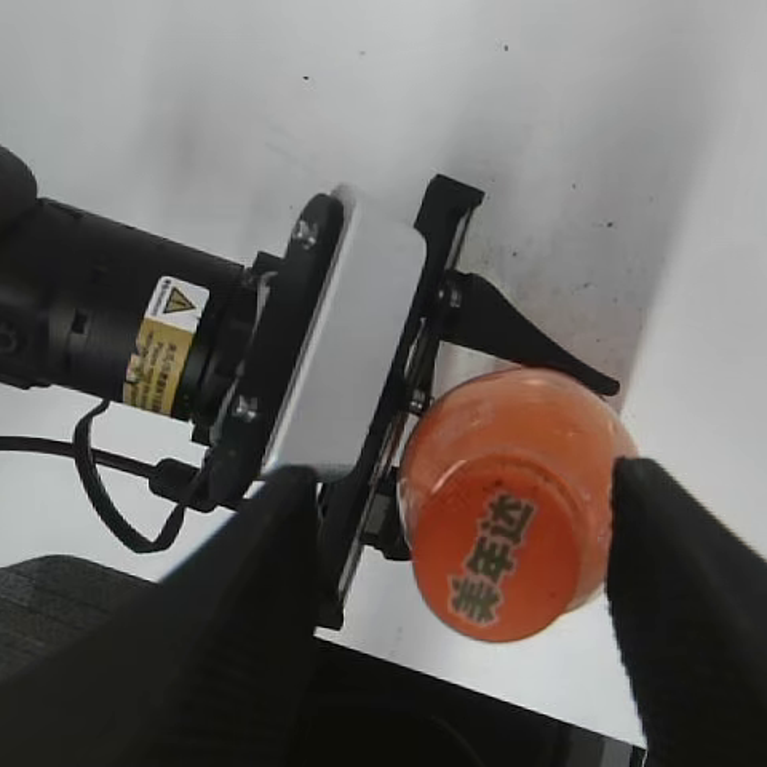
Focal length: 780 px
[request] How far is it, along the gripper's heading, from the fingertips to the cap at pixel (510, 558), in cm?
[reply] 2.5 centimetres
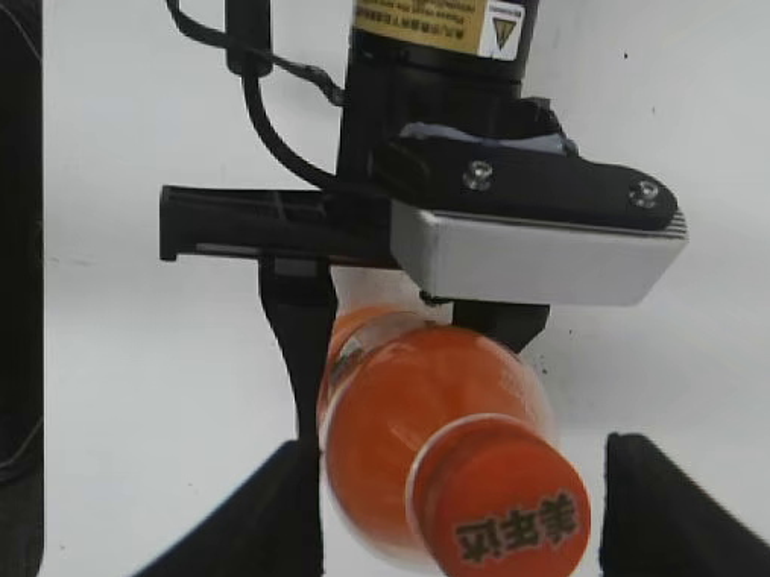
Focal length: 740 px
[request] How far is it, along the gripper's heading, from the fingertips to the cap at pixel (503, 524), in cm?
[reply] 2.5 centimetres
